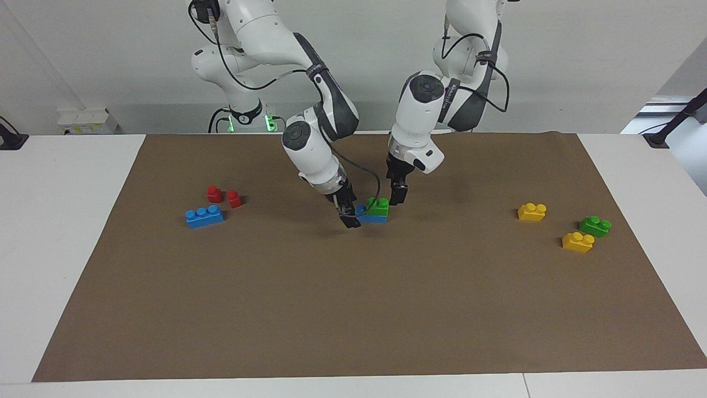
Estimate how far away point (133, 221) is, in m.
1.010
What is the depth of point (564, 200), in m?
1.084
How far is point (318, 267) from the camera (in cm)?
93.8
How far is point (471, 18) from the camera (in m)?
0.738
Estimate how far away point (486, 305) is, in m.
0.884
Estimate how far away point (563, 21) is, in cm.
159.0
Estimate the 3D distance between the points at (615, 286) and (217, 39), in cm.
132.1
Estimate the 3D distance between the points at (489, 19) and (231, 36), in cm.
70.5
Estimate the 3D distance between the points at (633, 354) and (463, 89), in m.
0.765
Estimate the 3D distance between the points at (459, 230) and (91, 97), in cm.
197.0
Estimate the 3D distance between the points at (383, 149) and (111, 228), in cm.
88.2
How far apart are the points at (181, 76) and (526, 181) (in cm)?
167.0
